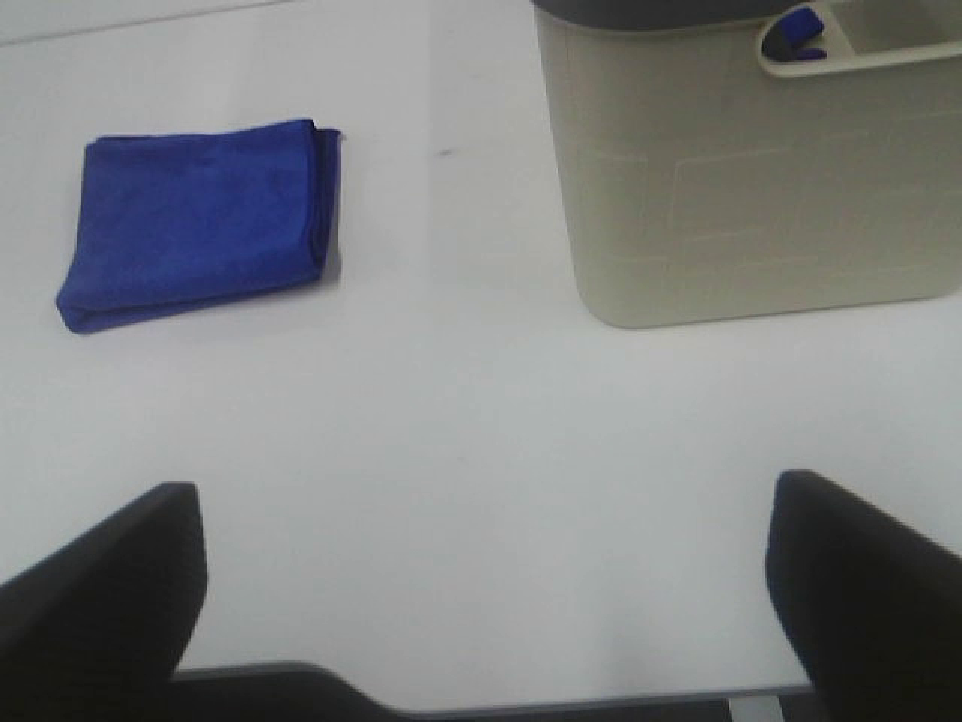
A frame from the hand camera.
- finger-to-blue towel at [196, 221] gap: 0.41 metres
